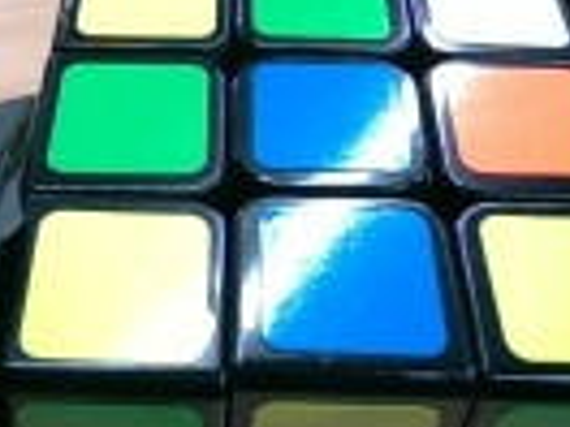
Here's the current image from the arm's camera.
what depth is the point at (459,217) at
a) 0.04 m
b) 0.09 m
Answer: b
What's the camera depth reading for the point at (252,153)?
a) 0.09 m
b) 0.03 m
c) 0.05 m
d) 0.02 m
Answer: a
Depth reading at the point at (382,239)?
a) 0.08 m
b) 0.13 m
Answer: a
What's the camera depth reading for the point at (110,53)?
a) 0.10 m
b) 0.05 m
c) 0.14 m
d) 0.07 m
Answer: a
Find the depth of the point at (373,312).
a) 0.08 m
b) 0.12 m
Answer: a
Could you estimate how far the point at (472,157) is from the camera?
a) 0.05 m
b) 0.09 m
Answer: b
